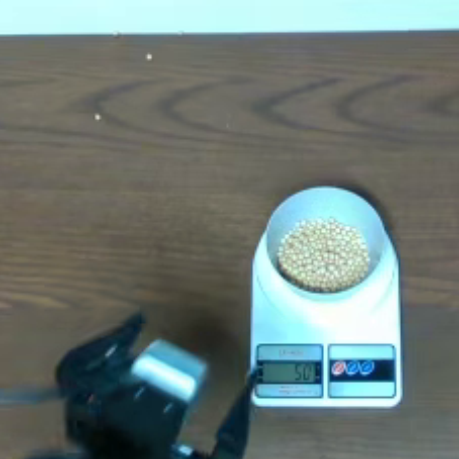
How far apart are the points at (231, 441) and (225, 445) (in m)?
0.006
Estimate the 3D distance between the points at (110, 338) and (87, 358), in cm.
2.8
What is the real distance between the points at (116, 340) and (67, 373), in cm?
4.5
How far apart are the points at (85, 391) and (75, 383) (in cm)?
1.9
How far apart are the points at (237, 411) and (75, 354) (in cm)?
11.5
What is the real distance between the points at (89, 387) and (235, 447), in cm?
10.4
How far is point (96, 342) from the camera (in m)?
0.634
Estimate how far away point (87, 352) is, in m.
0.625
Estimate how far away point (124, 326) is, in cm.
65.5
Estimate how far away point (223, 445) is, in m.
0.614
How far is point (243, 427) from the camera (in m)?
0.623
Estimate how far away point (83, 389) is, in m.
0.608
